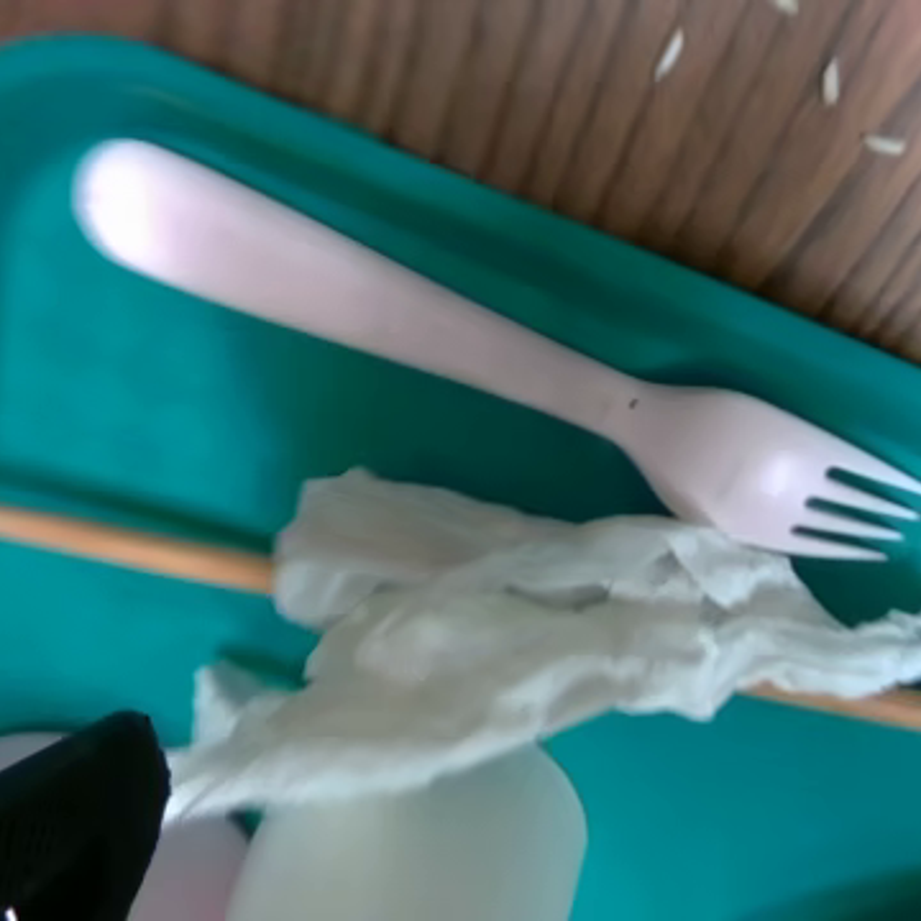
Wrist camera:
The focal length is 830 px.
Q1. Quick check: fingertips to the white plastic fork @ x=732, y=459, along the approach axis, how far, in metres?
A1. The approach depth from the fingertips to the white plastic fork @ x=732, y=459 is about 0.06 m.

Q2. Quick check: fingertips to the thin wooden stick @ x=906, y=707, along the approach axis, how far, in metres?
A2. The approach depth from the fingertips to the thin wooden stick @ x=906, y=707 is about 0.06 m.

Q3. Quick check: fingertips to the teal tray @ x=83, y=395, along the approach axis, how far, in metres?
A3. The approach depth from the fingertips to the teal tray @ x=83, y=395 is about 0.08 m.

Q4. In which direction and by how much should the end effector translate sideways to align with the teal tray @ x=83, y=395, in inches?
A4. The lateral shift required before the jaws line up with the teal tray @ x=83, y=395 is 4 in left.

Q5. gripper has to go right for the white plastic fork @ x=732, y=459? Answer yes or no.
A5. yes

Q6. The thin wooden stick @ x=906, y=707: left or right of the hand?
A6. Relative to the gripper, the thin wooden stick @ x=906, y=707 is on the right.

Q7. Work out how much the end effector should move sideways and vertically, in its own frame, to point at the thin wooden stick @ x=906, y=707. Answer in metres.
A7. The sideways and vertical offset from the gripper's axis to the thin wooden stick @ x=906, y=707 is 0.07 m right and 0.05 m down.

